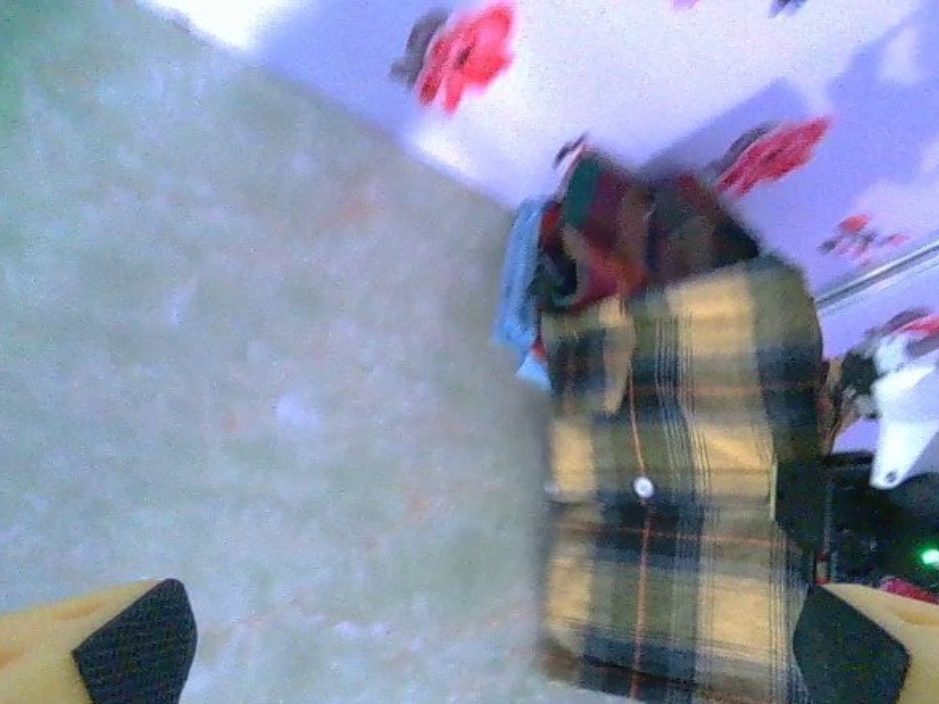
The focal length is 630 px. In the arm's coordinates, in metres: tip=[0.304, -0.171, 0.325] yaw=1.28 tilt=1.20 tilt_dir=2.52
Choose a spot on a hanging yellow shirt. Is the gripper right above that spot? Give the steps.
Hanging yellow shirt: at (677, 493)
Where the gripper would land: (82, 701)
Gap right in the image ≈ 0.309 m
Gap up in the image ≈ 0.148 m
Image right, in the arm's axes = (cos(yaw), sin(yaw)) = (cos(1.28), sin(1.28)) = (0.287, 0.958)
Image up, in the arm's axes = (-sin(yaw), cos(yaw)) = (-0.958, 0.287)
Move = gap right · image right + gap up · image up = 0.309 · (0.287, 0.958) + 0.148 · (-0.958, 0.287) = (-0.053, 0.338) m
Goal = tip + move = (0.304, -0.171) + (-0.053, 0.338) = (0.251, 0.167) m
Length of the move = √((-0.053)² + 0.338²) = 0.342 m
Lined up (within 0.02 m)? 0.342 ≥ 0.02, so no
